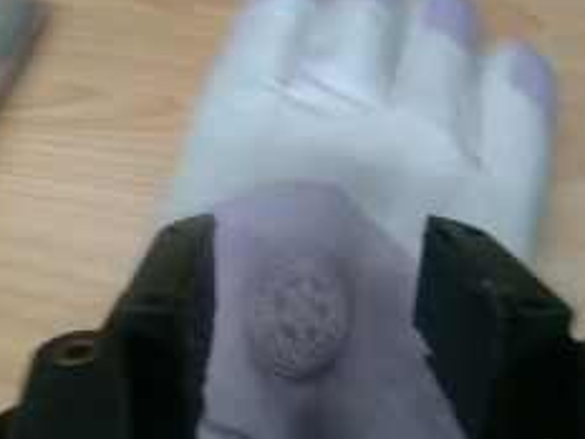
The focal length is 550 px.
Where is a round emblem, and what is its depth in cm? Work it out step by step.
Location: (301, 311)
Endpoints: (297, 258), (297, 374)
Apparent span = 374 - 258 = 116 px
True span ~ 2.5 cm
Depth = focal length * true span / apparent span = 550 * 2.5 / 116 = 11.9 cm
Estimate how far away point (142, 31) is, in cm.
22.7
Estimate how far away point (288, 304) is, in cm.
11.6
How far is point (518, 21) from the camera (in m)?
0.211
